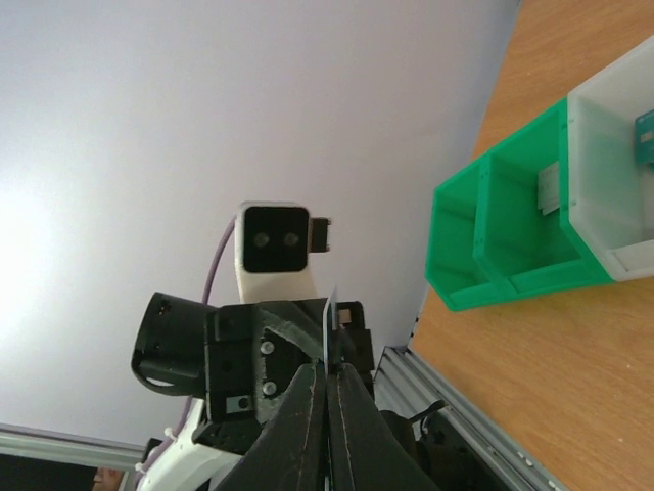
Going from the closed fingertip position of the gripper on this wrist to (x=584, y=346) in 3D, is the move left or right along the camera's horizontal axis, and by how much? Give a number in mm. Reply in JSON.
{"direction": "right", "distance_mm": 251}

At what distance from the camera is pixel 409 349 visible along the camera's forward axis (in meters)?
0.735

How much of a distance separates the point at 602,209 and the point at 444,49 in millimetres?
502

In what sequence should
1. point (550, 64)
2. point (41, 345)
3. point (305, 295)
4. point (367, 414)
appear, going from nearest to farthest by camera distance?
point (367, 414) < point (305, 295) < point (550, 64) < point (41, 345)

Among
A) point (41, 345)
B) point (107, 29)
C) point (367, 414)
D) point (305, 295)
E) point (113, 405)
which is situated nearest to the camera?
point (367, 414)

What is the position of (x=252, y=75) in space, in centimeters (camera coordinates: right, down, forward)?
(-11.8, -27.8, 66.6)

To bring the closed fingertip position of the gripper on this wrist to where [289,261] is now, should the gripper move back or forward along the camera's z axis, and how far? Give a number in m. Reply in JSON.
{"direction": "forward", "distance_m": 0.156}

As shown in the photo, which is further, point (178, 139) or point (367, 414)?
point (178, 139)

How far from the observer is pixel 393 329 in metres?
0.784

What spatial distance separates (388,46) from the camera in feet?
2.322

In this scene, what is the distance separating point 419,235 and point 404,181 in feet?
0.351

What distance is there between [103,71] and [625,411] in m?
0.774

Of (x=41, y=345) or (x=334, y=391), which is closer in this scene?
(x=334, y=391)

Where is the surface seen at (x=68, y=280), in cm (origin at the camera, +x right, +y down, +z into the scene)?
(-42.1, 6.3, 65.7)

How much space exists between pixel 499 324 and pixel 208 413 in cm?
40.0

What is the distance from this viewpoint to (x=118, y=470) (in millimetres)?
741

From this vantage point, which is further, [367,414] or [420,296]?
[420,296]

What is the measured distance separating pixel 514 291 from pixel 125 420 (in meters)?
0.694

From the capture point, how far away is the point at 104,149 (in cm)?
63.4

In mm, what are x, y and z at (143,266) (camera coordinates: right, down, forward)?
(-305, 40, 677)

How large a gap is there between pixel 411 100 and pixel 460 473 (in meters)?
0.588

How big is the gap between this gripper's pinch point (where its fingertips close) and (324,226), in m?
0.172

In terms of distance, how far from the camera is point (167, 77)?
638mm

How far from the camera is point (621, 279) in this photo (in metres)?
0.334

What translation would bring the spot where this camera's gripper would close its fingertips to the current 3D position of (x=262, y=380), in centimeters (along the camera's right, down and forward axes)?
(-3.5, 4.3, 12.8)

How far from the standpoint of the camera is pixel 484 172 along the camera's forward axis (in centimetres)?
48.8

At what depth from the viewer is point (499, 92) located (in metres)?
0.658
